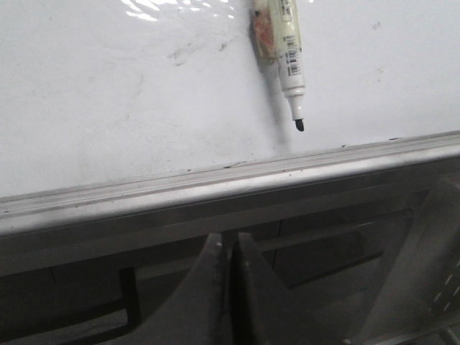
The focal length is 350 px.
Q1. lateral offset of the marker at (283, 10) from the gripper fingers in millimetres?
A1. right by 33

Q2. Looking down the gripper's axis, how far ahead of the tips is the marker in millimetres?
A2. 128

